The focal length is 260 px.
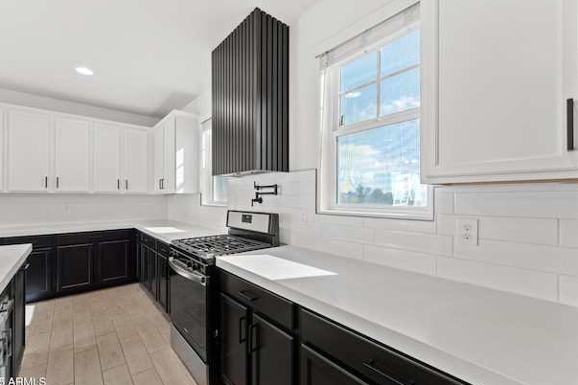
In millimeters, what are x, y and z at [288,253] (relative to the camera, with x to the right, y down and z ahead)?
(-8, 435, 1841)

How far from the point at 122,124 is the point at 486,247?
4633 millimetres

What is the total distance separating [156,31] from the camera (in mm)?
2237

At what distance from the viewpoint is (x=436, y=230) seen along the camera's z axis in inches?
52.1

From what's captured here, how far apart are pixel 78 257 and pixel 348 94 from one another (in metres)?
3.81

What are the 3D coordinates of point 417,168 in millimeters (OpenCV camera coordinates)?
(724, -136, 1480)

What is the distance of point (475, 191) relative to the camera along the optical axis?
1.21 m

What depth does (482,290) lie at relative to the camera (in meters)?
1.12

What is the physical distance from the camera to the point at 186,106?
400 cm

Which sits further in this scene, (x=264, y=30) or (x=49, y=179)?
(x=49, y=179)

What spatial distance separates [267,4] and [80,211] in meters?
3.96

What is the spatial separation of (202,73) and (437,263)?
3.03m

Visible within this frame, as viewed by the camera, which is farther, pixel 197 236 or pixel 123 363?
pixel 197 236

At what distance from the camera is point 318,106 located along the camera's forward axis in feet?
6.41

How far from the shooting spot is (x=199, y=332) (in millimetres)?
1781

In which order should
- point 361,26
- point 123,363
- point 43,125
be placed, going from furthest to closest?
1. point 43,125
2. point 123,363
3. point 361,26

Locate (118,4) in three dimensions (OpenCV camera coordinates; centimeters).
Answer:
(-126, -139, 192)

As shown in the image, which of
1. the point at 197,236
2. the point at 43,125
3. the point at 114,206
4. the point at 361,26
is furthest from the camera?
the point at 114,206

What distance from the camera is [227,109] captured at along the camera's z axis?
2375mm

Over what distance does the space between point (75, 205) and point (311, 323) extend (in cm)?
433

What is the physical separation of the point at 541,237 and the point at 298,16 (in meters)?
2.13

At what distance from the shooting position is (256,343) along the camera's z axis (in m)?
1.39

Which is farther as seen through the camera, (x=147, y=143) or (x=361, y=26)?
(x=147, y=143)
